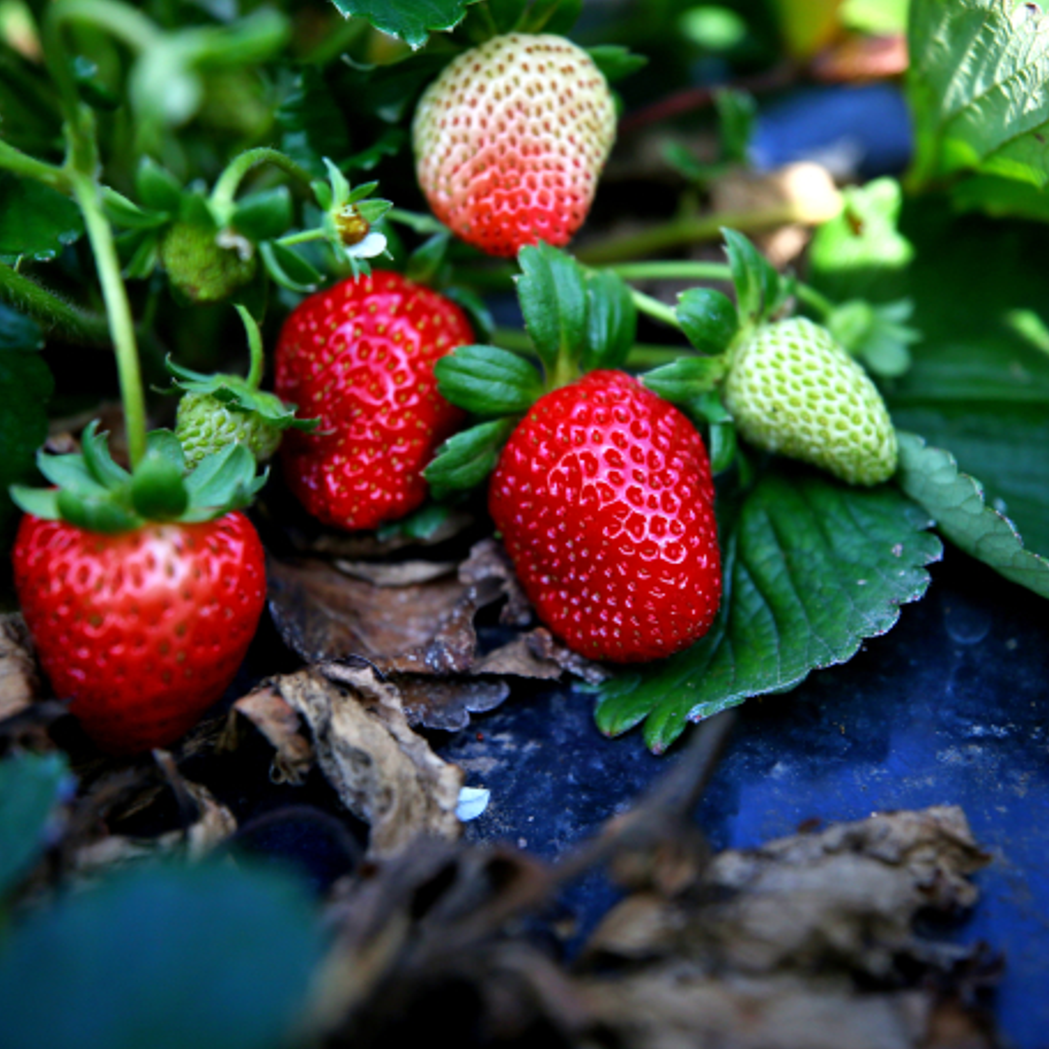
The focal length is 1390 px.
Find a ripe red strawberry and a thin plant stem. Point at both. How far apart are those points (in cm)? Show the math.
Ripe red strawberry: at (141, 585), depth: about 16.4 cm
Thin plant stem: at (116, 316), depth: about 16.1 cm
Difference in the image plane: about 3.1 cm
Depth difference = 16.4 - 16.1 = 0.3 cm
Straight-line distance = sqrt(difference in the image plane^2 + depth difference^2) = sqrt(3.1^2 + 0.3^2) = 3.1 cm
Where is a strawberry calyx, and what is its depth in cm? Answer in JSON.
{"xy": [139, 488], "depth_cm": 16.2}
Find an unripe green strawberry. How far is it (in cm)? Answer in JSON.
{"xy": [514, 141], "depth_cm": 20.0}
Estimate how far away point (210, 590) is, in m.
0.168
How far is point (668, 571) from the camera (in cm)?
18.7
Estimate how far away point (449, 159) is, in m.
0.202
